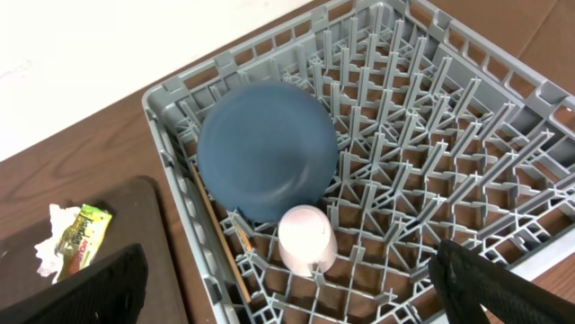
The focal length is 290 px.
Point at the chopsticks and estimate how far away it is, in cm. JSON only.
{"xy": [220, 236], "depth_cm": 41.5}
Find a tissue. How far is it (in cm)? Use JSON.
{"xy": [53, 242], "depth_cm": 44.3}
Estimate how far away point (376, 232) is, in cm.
39.8
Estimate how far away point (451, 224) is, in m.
0.38
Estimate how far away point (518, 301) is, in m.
0.06
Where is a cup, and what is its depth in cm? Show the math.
Position in the image: (307, 236)
Opposite edges: (279, 249), (334, 231)
Span in the image = sqrt((334 - 279)**2 + (249 - 231)**2) = 58 px
Actual span ~ 6.2 cm
Distance from the camera = focal length * actual span / span in the image = 290 * 6.2 / 58 = 31.0 cm
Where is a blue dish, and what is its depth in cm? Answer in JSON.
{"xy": [267, 148], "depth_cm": 36.1}
